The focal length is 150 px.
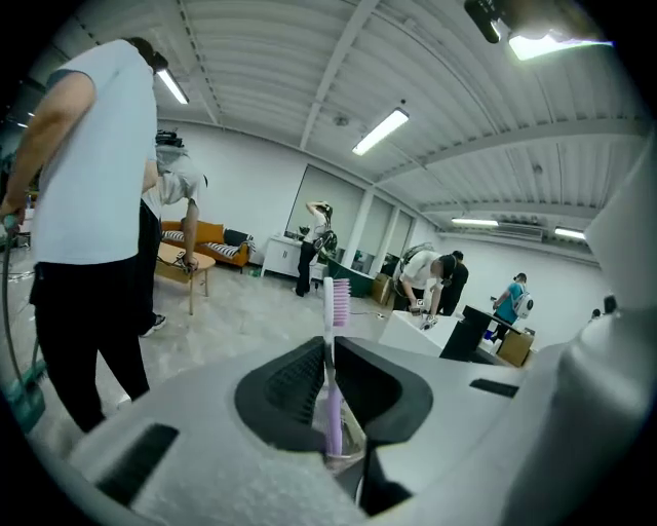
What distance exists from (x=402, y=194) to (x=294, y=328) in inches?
157.62

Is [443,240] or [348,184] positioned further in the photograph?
[443,240]

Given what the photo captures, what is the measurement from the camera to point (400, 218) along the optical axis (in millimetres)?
4110

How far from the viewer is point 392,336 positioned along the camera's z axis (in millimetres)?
1243

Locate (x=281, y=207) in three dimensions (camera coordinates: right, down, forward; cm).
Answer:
(-100.4, -117.4, 311.9)

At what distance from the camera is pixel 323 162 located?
10.509 feet

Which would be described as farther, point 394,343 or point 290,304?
point 290,304

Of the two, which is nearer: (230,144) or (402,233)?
(230,144)

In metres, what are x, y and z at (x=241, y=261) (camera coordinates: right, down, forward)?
(-1.472, -0.010, 2.415)

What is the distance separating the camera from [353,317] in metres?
2.286

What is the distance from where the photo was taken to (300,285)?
243.3 centimetres

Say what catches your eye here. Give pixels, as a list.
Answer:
- clear cup (347, 443)
- lilac toothbrush (331, 389)

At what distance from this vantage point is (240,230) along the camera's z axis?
2925 millimetres

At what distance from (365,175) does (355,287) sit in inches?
101.30

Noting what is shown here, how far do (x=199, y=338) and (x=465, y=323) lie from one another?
1.463 metres

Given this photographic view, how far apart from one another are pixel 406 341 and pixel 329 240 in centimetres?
168.2

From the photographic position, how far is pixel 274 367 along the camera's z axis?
0.166 feet

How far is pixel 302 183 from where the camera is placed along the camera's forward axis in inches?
125.41
